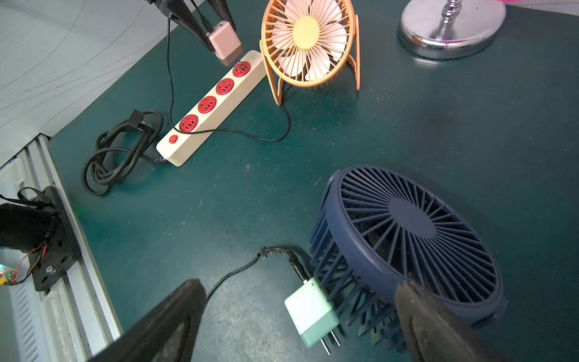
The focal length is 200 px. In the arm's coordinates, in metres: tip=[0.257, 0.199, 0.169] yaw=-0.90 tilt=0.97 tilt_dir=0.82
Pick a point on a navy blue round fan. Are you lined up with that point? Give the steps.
Navy blue round fan: pixel (410, 225)
Where the gripper would land if lowered vertically: (323, 294)
Gap right in the picture ≈ 0.078 m
Gap up in the picture ≈ 0.045 m
Picture right, in the arm's axes = (cos(yaw), sin(yaw)) = (cos(-0.90), sin(-0.90)) = (0.622, -0.783)
Picture up, in the arm's axes = (-sin(yaw), cos(yaw)) = (0.783, 0.622)
Move = gap right * picture right + gap up * picture up = 0.078 * (0.622, -0.783) + 0.045 * (0.783, 0.622) = (0.084, -0.033) m
Goal = tip + move = (0.257, 0.199) + (0.084, -0.033) = (0.341, 0.166) m
Length of the move = sqrt(0.084^2 + (-0.033)^2) = 0.090 m
Lined up (within 0.02 m)? 0.090 >= 0.02, so no
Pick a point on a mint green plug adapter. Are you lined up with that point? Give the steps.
Mint green plug adapter: pixel (312, 313)
Where the gripper would land if lowered vertically: (323, 294)
Gap right in the picture ≈ -0.012 m
Gap up in the picture ≈ -0.016 m
Picture right, in the arm's axes = (cos(yaw), sin(yaw)) = (cos(-0.90), sin(-0.90)) = (0.622, -0.783)
Picture up, in the arm's axes = (-sin(yaw), cos(yaw)) = (0.783, 0.622)
Move = gap right * picture right + gap up * picture up = -0.012 * (0.622, -0.783) + (-0.016) * (0.783, 0.622) = (-0.020, -0.001) m
Goal = tip + move = (0.257, 0.199) + (-0.020, -0.001) = (0.237, 0.198) m
Length of the move = sqrt((-0.020)^2 + (-0.001)^2) = 0.02002 m
Lined up (within 0.02 m)? 0.02002 >= 0.02, so no
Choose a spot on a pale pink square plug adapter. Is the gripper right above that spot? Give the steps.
Pale pink square plug adapter: pixel (224, 43)
Where the gripper would land if lowered vertically: (323, 294)
Gap right in the picture ≈ -0.124 m
Gap up in the picture ≈ 0.309 m
Picture right, in the arm's axes = (cos(yaw), sin(yaw)) = (cos(-0.90), sin(-0.90)) = (0.622, -0.783)
Picture up, in the arm's axes = (-sin(yaw), cos(yaw)) = (0.783, 0.622)
Move = gap right * picture right + gap up * picture up = -0.124 * (0.622, -0.783) + 0.309 * (0.783, 0.622) = (0.165, 0.289) m
Goal = tip + move = (0.257, 0.199) + (0.165, 0.289) = (0.422, 0.488) m
Length of the move = sqrt(0.165^2 + 0.289^2) = 0.333 m
Lined up (within 0.02 m)? 0.333 >= 0.02, so no
